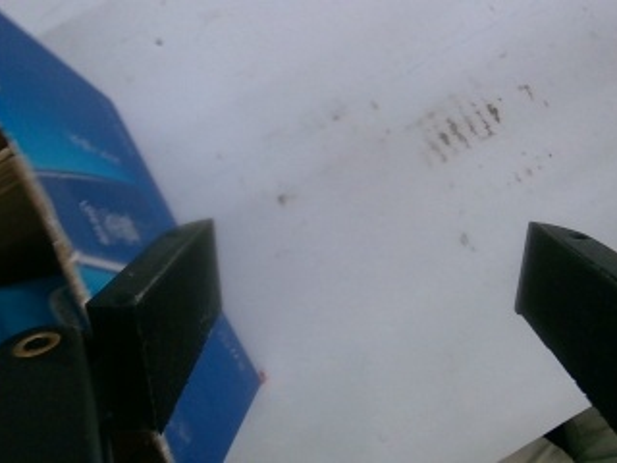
In this image, the depth of the blue box @ (x=101, y=222) is roughly 19.6 centimeters.
The z-distance from the camera to the stained white counter @ (x=382, y=145) is 32.1 centimeters.
The real-world distance between the blue box @ (x=101, y=222) and the stained white counter @ (x=382, y=145) is approximately 20.7 centimeters.
